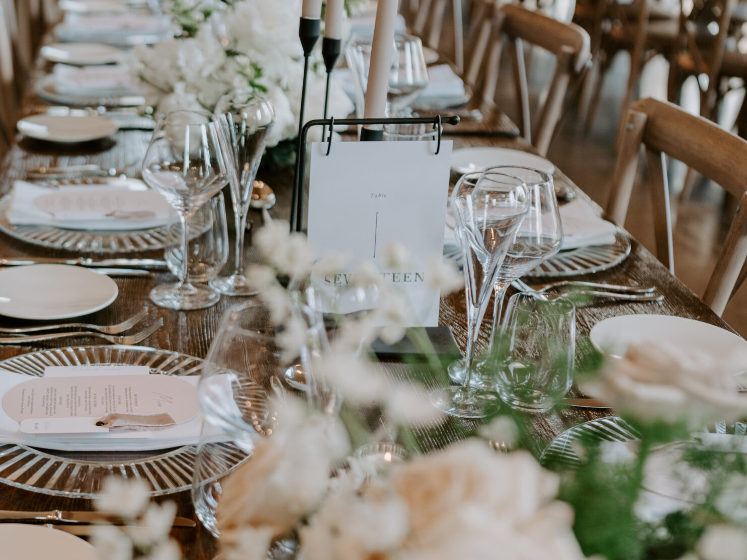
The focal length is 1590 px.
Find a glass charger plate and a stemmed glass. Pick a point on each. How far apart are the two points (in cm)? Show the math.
Glass charger plate: pixel (79, 464), depth: about 150.8 cm
Stemmed glass: pixel (482, 264), depth: about 164.0 cm
Gap across the image: about 45.4 cm
Depth gap = 164.0 - 150.8 = 13.2 cm
Straight-line distance = sqrt(gap across the image^2 + depth gap^2) = sqrt(45.4^2 + 13.2^2) = 47.3 cm
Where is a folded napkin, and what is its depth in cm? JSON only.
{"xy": [98, 441], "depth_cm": 153.3}
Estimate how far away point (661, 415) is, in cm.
99.7
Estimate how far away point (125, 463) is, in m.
1.506
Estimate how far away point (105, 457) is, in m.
1.519
